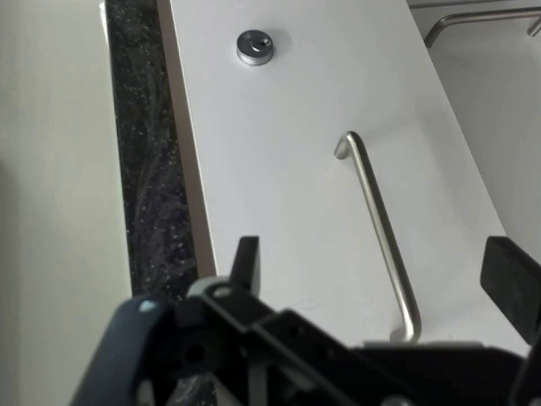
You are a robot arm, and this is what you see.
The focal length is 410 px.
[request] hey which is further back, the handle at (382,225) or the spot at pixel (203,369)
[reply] The handle at (382,225).
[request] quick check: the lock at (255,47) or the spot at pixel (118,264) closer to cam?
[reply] The lock at (255,47).
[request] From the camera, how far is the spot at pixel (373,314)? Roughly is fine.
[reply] 8 inches.
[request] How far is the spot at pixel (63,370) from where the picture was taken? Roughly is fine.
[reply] 30 inches.
